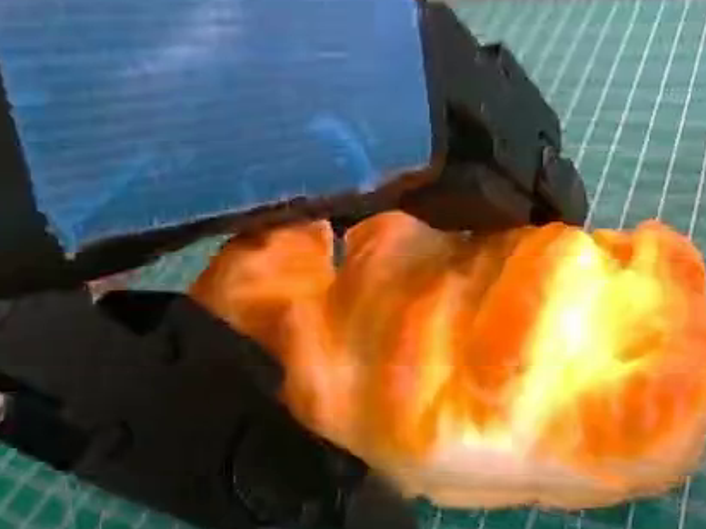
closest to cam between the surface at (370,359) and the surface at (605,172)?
the surface at (370,359)
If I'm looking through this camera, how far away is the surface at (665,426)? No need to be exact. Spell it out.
four inches
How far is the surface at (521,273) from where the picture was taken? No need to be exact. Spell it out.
four inches
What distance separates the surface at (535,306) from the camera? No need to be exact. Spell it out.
four inches
